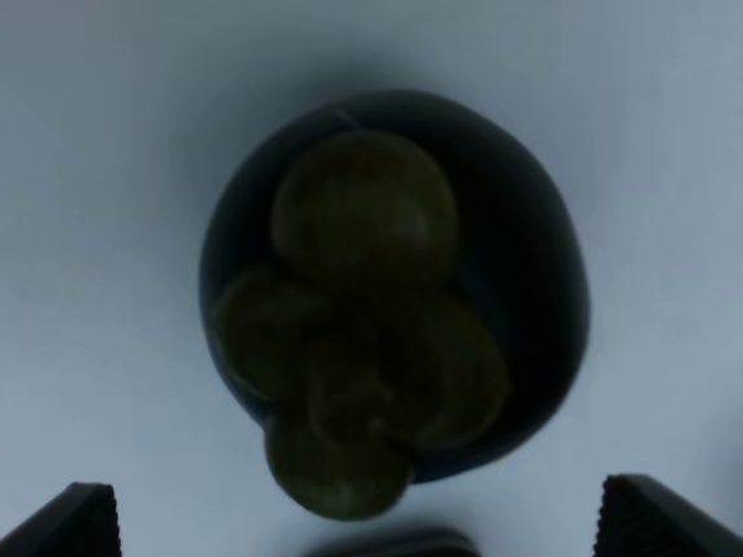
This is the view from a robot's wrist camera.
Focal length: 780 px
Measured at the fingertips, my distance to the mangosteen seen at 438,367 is 3.6 cm.
